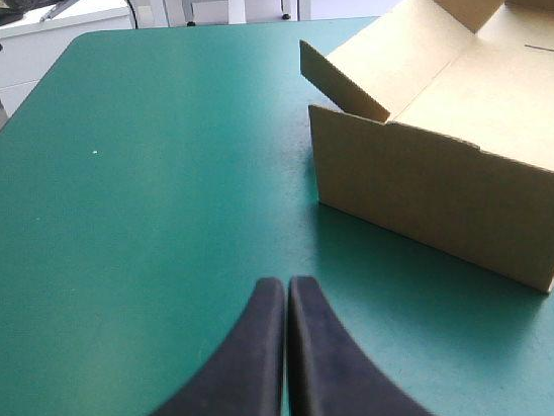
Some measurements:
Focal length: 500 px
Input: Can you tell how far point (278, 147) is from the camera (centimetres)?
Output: 46.5
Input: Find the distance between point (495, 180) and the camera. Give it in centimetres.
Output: 29.4
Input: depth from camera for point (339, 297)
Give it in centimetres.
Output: 33.3
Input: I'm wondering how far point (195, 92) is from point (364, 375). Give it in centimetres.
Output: 50.3
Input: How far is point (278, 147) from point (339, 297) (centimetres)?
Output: 18.0
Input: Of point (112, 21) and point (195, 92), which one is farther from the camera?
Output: point (112, 21)
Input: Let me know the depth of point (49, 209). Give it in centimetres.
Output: 40.6
